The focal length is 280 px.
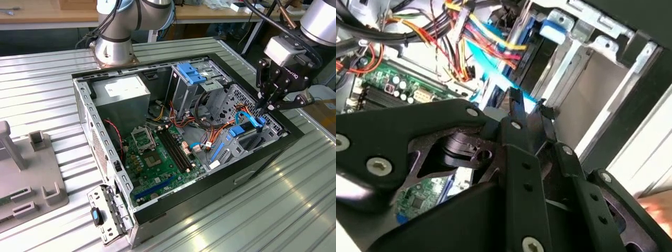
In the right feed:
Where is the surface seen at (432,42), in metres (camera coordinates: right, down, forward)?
(-0.069, -0.081, 0.274)

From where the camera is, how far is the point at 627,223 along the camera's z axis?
0.342ft

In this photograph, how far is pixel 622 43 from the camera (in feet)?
0.611

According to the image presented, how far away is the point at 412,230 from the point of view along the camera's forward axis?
0.063 metres

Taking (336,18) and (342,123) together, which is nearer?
(342,123)

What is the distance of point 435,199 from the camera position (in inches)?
17.12

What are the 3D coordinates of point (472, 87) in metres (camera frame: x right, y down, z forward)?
(-0.040, -0.050, 0.365)

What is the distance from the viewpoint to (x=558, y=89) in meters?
0.369

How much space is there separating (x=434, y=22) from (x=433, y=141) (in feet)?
0.744

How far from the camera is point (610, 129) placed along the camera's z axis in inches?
7.86

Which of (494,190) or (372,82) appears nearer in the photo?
(494,190)

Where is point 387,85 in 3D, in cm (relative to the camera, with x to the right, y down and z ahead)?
(-14.5, -5.0, 35.1)

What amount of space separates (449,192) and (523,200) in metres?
0.370

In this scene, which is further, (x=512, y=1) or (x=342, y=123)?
(x=512, y=1)

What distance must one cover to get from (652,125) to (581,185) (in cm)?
34.8

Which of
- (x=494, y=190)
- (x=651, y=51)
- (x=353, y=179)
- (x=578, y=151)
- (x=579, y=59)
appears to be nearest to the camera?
(x=353, y=179)

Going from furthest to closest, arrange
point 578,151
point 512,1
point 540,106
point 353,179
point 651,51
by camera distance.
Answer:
point 512,1
point 578,151
point 651,51
point 540,106
point 353,179

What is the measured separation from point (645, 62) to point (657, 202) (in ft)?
1.038

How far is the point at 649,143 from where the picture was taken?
40.4cm

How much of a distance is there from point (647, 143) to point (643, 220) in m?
0.342

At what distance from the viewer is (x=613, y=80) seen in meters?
0.245

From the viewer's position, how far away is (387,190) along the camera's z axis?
0.065m
